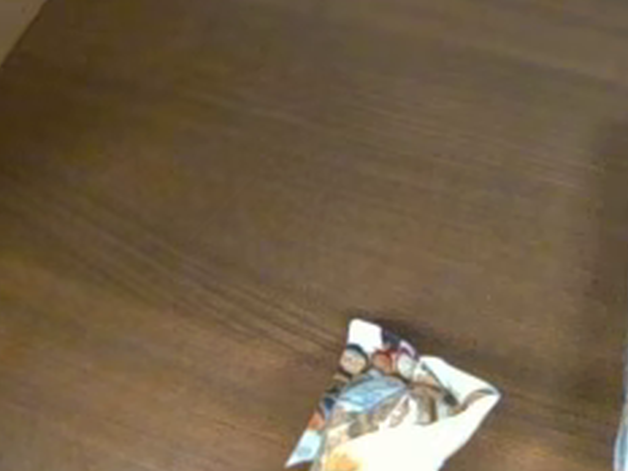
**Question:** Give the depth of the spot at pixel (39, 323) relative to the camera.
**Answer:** 611mm

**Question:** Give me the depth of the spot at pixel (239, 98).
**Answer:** 684mm

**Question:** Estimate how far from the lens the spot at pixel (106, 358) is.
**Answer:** 586mm

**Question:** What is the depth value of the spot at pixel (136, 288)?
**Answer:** 611mm

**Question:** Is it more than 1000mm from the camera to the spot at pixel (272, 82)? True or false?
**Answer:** false

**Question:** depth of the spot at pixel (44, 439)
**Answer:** 563mm

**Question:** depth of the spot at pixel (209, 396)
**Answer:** 559mm

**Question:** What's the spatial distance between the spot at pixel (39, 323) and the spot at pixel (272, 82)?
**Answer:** 249mm

